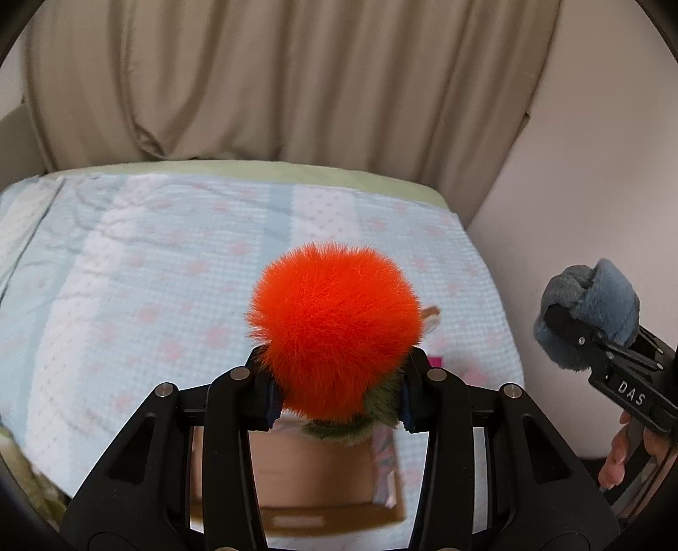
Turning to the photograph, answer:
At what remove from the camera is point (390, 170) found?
849 mm

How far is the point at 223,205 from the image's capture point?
2.208ft

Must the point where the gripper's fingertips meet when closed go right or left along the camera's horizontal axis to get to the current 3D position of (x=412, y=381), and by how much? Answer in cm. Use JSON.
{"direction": "right", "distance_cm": 2.5}

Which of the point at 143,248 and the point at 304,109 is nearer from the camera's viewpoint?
the point at 143,248

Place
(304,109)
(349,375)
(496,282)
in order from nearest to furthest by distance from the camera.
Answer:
(349,375), (304,109), (496,282)

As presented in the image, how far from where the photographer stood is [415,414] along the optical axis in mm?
67

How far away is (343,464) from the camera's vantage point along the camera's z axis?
33.7 centimetres

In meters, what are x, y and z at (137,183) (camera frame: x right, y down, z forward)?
(-0.661, -0.263, 0.649)

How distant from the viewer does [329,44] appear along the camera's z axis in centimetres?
50.4

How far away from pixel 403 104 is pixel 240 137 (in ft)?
1.678

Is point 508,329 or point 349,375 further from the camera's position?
point 508,329

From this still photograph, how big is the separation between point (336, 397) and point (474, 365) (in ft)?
1.838

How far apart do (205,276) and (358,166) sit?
1.923 ft

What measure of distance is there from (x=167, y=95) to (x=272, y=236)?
1.792 ft

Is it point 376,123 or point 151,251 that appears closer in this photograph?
point 151,251

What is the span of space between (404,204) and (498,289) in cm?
44.6

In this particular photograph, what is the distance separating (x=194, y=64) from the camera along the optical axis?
466 millimetres

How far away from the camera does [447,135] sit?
76.2 cm

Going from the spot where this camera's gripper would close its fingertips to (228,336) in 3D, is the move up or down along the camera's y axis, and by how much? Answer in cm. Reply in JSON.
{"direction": "down", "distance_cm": 10.7}

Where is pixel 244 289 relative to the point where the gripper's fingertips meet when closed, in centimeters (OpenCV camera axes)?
(-19.8, 2.2, 40.2)

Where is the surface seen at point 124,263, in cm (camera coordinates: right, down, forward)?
(-52.7, 0.2, 48.9)

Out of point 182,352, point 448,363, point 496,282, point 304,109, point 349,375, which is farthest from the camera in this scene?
point 496,282

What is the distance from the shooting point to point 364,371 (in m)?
0.082

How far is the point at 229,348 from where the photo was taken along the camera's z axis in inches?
17.63

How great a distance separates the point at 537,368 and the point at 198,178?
3.837 feet

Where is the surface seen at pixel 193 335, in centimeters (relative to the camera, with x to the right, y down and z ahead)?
(-28.4, 14.1, 44.3)

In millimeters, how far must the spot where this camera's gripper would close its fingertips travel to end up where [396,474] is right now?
430
